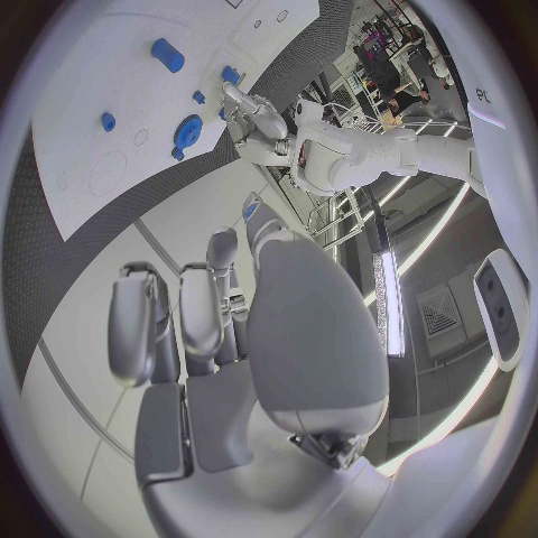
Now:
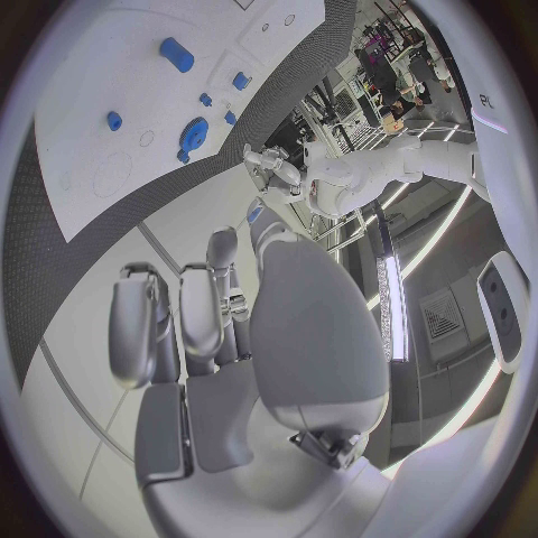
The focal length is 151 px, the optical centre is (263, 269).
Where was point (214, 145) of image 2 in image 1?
[209, 141]
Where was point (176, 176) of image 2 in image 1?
[171, 173]
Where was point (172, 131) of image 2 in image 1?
[166, 129]
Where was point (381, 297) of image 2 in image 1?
[378, 293]
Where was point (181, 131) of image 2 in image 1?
[175, 129]
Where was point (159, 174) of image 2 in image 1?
[154, 171]
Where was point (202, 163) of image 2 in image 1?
[197, 159]
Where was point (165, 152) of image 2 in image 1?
[159, 150]
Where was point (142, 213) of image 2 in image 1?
[138, 210]
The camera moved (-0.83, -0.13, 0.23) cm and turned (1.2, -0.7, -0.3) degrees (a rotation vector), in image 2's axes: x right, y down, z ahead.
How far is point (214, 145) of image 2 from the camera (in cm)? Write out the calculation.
Match in image 1: (209, 141)
Lens distortion: too large to triangulate
Estimated depth ≈ 33.8 cm
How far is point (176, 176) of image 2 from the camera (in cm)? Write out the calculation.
Match in image 1: (171, 173)
Lens distortion: too large to triangulate
Estimated depth ≈ 30.9 cm
